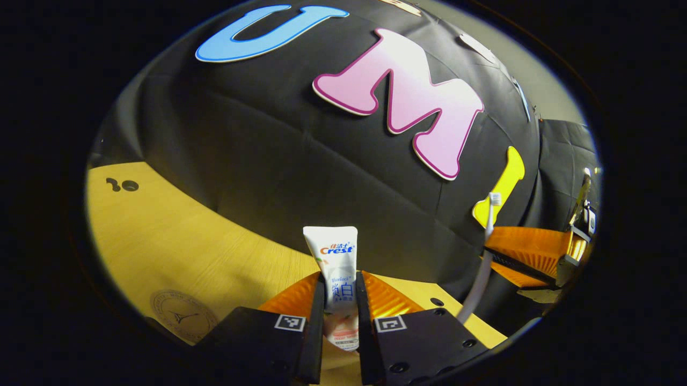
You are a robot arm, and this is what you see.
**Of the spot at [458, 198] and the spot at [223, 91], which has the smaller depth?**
the spot at [223, 91]

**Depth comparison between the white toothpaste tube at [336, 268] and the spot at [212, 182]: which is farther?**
the spot at [212, 182]

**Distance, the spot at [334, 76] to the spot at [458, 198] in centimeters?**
39.9 cm

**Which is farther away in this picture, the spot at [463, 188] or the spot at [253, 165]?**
the spot at [463, 188]

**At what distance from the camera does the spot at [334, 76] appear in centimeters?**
22.5 cm

